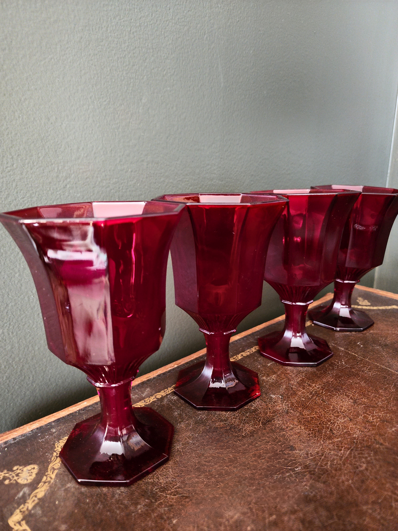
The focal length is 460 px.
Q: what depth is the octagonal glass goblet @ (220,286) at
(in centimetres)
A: Approx. 30 cm.
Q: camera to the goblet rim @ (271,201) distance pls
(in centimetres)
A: Approx. 29 cm.
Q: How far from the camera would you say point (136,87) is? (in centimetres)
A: Approx. 37 cm.
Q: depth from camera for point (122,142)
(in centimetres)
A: Approx. 37 cm.
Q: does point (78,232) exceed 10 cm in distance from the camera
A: Yes.
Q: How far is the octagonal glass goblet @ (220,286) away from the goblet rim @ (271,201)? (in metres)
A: Approx. 0.06 m.
